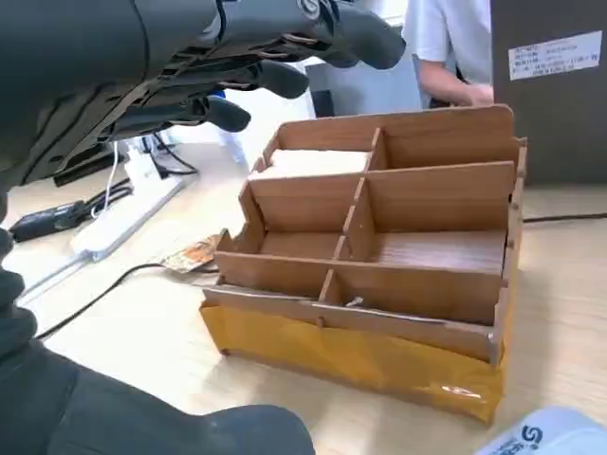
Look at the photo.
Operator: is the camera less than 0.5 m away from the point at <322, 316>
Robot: Yep.
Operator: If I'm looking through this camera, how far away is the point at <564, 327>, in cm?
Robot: 26.9 cm.
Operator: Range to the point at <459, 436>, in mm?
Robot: 223 mm.
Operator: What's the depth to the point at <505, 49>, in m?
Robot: 0.338 m.
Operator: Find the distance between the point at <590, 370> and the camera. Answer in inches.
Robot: 9.4 in.
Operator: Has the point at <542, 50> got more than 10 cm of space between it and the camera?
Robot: Yep.
